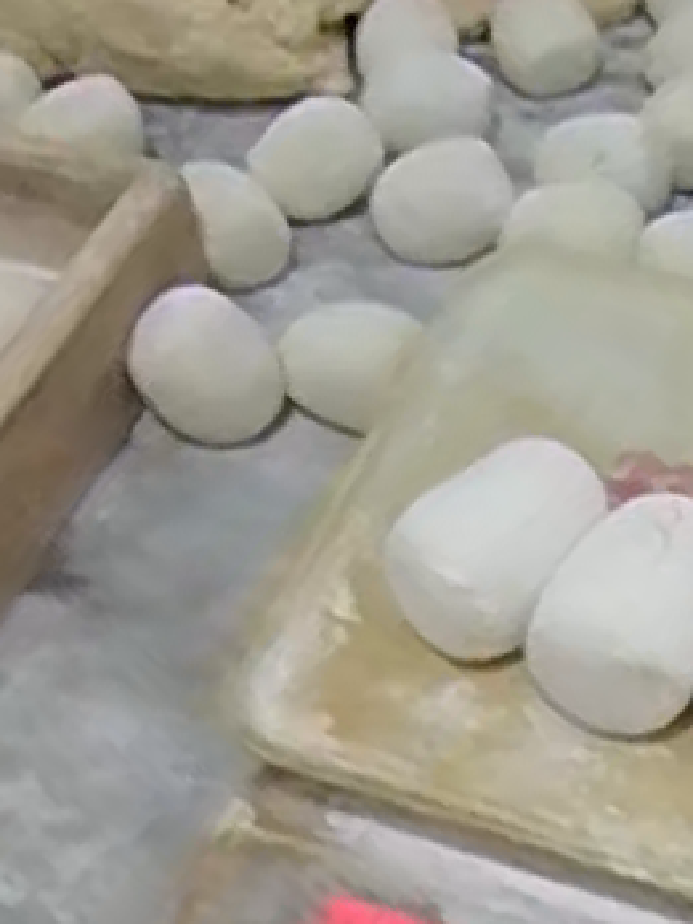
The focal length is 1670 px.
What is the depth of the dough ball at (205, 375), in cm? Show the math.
Endpoints: (205, 285), (205, 444)
Actual size ≈ 6.4 cm
Size in pixels = 444 − 285 = 159 px
Depth = focal length × actual size / size in pixels = 1670 × 6.4 / 159 = 67.2 cm
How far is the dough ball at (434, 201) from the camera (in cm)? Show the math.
Endpoints: (369, 197), (515, 197)
Actual size ≈ 6.6 cm
Size in pixels = 515 − 369 = 146 px
Depth = focal length × actual size / size in pixels = 1670 × 6.6 / 146 = 75.5 cm
